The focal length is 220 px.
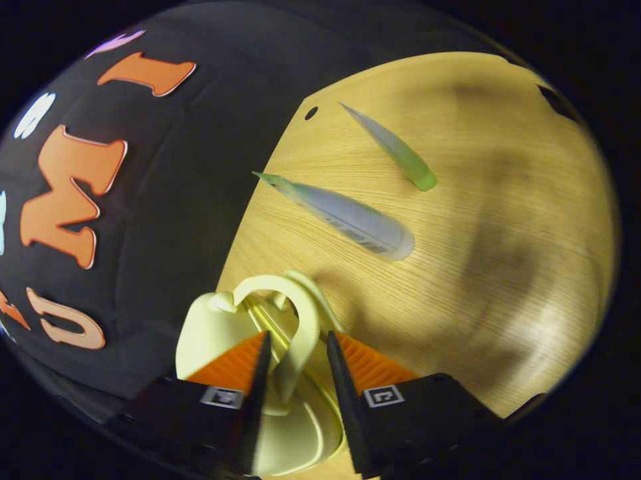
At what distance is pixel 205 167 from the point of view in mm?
516

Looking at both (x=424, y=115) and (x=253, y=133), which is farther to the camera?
(x=253, y=133)

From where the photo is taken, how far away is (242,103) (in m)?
0.48

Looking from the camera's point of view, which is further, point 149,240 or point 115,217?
point 149,240

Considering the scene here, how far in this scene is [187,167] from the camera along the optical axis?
480 mm

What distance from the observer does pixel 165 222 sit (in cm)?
48.5

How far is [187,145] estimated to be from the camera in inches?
18.09

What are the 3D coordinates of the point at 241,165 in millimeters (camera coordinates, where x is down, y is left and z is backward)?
(-263, 235, -582)

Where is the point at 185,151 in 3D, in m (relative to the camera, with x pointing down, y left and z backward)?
(-0.288, 0.366, -0.461)

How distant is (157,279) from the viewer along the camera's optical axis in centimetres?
49.7

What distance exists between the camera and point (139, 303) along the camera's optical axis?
46.0 centimetres

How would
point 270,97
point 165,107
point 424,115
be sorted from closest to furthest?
point 424,115 < point 165,107 < point 270,97

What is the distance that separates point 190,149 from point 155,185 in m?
0.15

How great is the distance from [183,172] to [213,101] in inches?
10.13

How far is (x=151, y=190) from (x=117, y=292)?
371 mm

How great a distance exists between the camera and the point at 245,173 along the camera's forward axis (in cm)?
59.9

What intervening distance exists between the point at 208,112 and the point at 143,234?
44.2cm

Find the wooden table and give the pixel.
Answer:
(505, 267)
